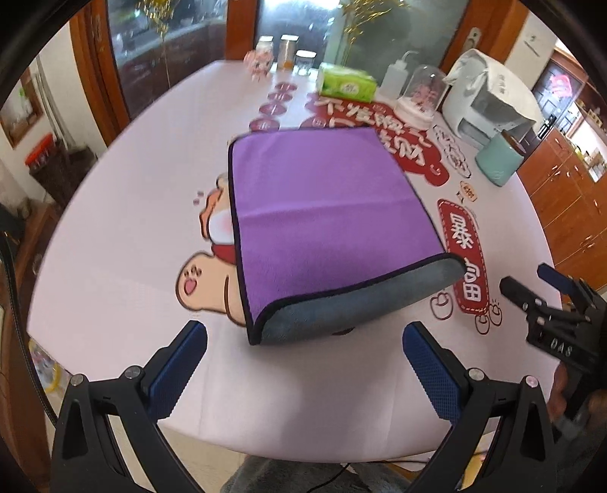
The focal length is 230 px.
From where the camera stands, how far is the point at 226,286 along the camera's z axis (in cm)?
24.1

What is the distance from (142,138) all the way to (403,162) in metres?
0.505

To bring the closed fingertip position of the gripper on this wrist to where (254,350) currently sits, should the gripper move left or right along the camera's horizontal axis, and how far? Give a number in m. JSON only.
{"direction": "left", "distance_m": 0.047}

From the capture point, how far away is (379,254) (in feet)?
0.926

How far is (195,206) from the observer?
0.913 feet

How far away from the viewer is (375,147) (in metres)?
0.383

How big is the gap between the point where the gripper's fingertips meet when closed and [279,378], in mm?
118

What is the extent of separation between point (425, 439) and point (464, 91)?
0.777m

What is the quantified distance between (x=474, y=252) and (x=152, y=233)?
0.491m

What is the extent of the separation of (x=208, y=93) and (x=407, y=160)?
0.470 meters

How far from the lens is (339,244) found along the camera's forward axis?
0.279 meters

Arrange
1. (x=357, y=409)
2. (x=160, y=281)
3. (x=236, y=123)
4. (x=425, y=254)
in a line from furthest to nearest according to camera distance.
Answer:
(x=236, y=123)
(x=425, y=254)
(x=160, y=281)
(x=357, y=409)

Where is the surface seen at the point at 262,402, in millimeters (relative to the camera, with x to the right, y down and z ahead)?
(-39, 142, 196)

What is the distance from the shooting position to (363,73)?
0.446 metres

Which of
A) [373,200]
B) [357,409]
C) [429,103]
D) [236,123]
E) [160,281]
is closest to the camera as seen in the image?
[357,409]

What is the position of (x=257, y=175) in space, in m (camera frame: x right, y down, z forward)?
(-0.062, -0.113, 0.308)

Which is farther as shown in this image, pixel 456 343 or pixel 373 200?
pixel 373 200

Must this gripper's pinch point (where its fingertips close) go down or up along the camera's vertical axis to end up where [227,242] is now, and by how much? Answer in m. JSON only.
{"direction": "up", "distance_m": 0.052}

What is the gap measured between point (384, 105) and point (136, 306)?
68.3 centimetres

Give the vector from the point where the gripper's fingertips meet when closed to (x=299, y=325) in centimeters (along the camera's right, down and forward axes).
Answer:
(-0.3, 3.0, 8.5)

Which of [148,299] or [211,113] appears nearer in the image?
[148,299]

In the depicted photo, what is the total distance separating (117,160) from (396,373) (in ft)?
1.778

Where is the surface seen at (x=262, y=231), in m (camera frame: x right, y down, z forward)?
(-0.046, -0.031, 0.271)

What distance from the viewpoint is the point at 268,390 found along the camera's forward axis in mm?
202

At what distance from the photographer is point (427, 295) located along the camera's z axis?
0.858ft

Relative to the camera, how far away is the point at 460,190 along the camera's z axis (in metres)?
0.391

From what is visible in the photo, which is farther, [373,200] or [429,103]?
[429,103]
